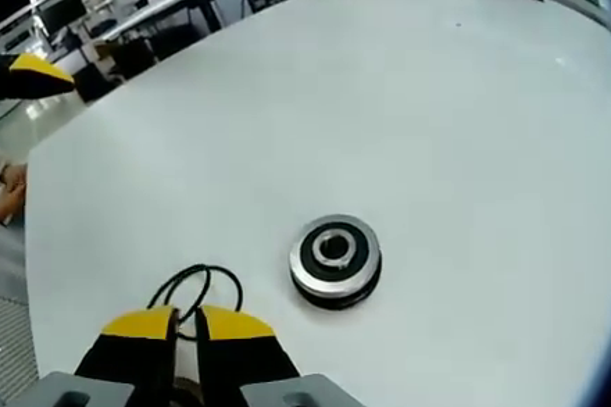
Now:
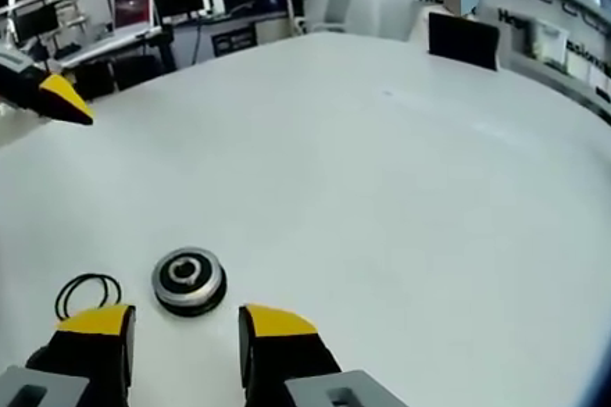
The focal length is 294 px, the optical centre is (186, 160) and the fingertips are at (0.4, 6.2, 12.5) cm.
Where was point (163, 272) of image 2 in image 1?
[304, 252]
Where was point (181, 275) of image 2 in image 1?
[330, 255]
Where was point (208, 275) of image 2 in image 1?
[366, 254]
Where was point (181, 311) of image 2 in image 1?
[327, 303]
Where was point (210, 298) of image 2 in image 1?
[366, 284]
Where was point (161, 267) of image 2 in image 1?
[301, 245]
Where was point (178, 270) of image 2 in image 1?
[324, 247]
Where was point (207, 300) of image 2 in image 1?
[362, 287]
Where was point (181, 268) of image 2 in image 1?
[328, 245]
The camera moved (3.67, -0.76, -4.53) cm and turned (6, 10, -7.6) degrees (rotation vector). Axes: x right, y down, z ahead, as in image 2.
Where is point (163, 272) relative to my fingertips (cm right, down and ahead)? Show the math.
Match in image 1: (304, 252)
Lens distortion: too large to triangulate
Depth ~ 16.6 cm
Right of the camera ~ -1.4 cm
Down from the camera ~ 6.7 cm
From the fingertips = (right, down, depth) - fingertips = (-1.4, 6.7, 16.6) - (0.4, 6.2, 12.5) = (-1.8, 0.5, 4.1) cm
Between the fingers? no
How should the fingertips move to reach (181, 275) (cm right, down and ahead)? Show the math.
Match in image 1: (330, 255)
Lens distortion: too large to triangulate
Depth ~ 16.1 cm
Right of the camera ~ -0.3 cm
Down from the camera ~ 6.7 cm
From the fingertips = (right, down, depth) - fingertips = (-0.3, 6.7, 16.1) - (0.4, 6.2, 12.5) = (-0.7, 0.5, 3.6) cm
Between the fingers? no
